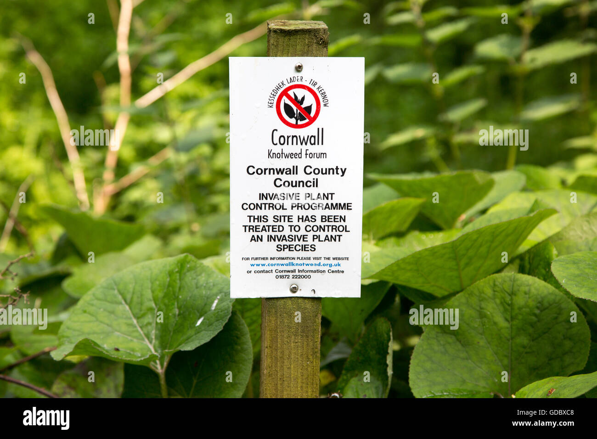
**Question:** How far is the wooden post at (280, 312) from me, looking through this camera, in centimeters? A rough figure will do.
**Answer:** Roughly 82 centimeters.

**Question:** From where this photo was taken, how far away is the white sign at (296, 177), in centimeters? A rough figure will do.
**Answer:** Estimated at 80 centimeters.

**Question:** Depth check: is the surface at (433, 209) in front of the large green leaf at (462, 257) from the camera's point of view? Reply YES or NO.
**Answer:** NO.

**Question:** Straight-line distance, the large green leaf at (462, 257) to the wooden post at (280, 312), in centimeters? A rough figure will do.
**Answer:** 24 centimeters

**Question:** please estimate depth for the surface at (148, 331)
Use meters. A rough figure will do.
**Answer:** 0.89 meters or so.

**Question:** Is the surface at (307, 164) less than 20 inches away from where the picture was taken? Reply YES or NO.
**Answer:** NO.

